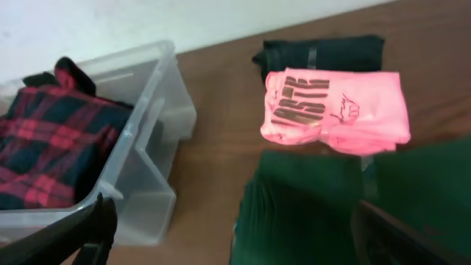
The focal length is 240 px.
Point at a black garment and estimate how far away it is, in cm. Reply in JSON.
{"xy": [323, 51], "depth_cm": 39.5}
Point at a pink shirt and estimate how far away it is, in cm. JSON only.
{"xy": [335, 110], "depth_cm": 30.9}
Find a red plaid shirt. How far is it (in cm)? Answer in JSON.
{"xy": [51, 147], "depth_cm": 29.6}
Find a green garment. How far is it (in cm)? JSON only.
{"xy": [309, 210], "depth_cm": 23.4}
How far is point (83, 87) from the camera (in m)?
0.373
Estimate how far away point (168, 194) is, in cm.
32.5
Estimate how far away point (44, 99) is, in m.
0.342
